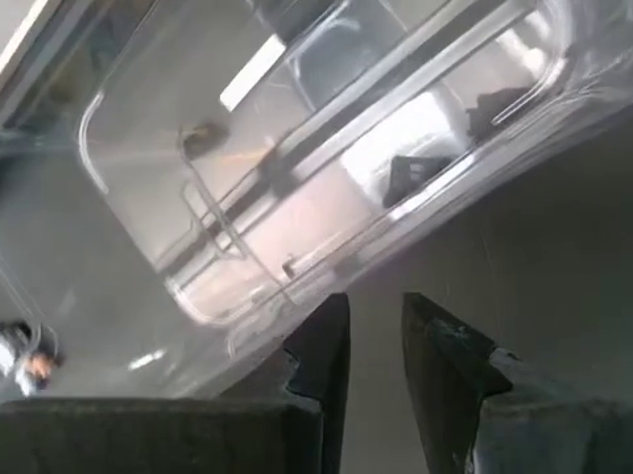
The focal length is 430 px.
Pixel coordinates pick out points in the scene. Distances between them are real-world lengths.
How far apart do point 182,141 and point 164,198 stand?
0.112 ft

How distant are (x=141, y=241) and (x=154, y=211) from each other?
22mm

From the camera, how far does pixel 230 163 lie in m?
0.215

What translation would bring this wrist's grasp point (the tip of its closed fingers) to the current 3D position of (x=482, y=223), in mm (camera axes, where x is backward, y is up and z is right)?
(-66, 26, 55)

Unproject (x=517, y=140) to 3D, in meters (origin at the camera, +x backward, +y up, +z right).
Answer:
(-0.162, 0.037, 0.077)

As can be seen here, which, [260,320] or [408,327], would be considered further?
[260,320]

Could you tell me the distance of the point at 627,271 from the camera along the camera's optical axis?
15.8cm

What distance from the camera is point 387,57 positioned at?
17.3 centimetres

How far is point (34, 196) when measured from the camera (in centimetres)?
27.7

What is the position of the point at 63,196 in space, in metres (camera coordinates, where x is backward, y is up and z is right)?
(-0.266, 0.025, -0.156)

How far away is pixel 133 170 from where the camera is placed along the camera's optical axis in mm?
240

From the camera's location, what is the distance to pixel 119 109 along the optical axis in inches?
9.22

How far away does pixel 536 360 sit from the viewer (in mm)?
179

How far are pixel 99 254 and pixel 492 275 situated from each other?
22.7cm

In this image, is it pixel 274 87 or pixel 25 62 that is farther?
pixel 25 62

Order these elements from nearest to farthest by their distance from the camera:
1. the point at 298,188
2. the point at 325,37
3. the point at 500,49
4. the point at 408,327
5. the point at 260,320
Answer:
1. the point at 408,327
2. the point at 500,49
3. the point at 325,37
4. the point at 298,188
5. the point at 260,320

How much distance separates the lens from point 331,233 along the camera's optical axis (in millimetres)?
202

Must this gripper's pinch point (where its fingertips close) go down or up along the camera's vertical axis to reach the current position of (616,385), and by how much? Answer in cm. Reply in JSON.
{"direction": "down", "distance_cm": 4.1}

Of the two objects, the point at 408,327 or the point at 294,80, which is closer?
the point at 408,327

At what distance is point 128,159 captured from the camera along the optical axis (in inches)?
9.44

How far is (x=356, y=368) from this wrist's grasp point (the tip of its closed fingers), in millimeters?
116

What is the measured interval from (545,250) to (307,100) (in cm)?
11.8

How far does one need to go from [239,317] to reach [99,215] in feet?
0.353

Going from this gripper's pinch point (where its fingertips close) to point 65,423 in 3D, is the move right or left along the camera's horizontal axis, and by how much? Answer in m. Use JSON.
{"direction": "left", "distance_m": 0.034}

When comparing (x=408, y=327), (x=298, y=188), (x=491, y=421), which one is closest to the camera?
(x=491, y=421)

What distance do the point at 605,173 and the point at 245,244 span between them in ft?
0.530

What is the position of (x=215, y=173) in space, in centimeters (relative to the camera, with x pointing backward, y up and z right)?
(-22.0, 3.3, -5.1)
